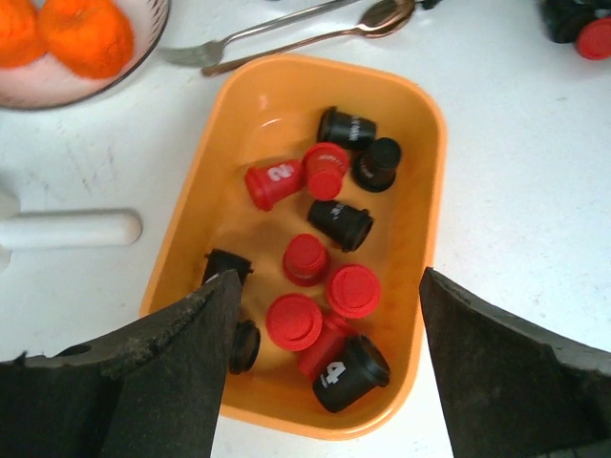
closer to camera (pixel 406,275 vs the basket near 267,124)	Pixel 406,275.
pixel 396,176 range from camera	30.9cm.
pixel 157,135 distance to camera	32.4cm.
distance from the basket near 267,124 to pixel 10,311	24.6cm.
camera depth of pixel 188,151	32.0cm.
